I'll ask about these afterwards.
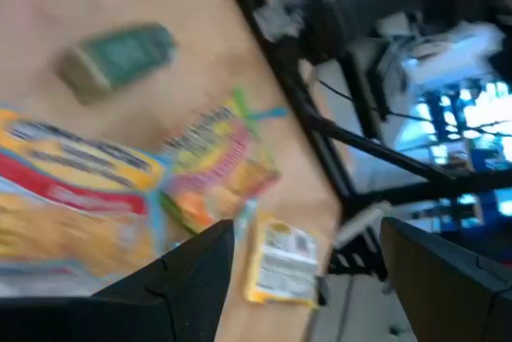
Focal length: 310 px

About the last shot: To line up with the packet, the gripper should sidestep left.
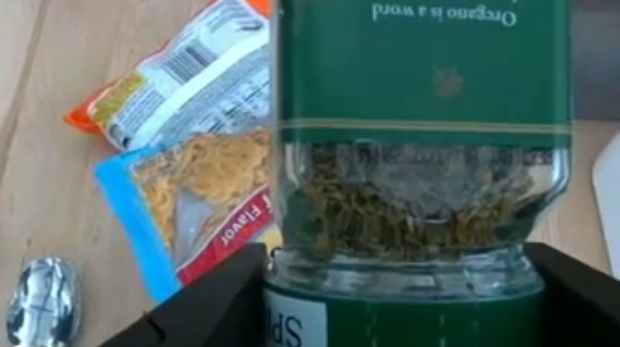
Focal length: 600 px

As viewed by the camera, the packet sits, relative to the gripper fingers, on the left.
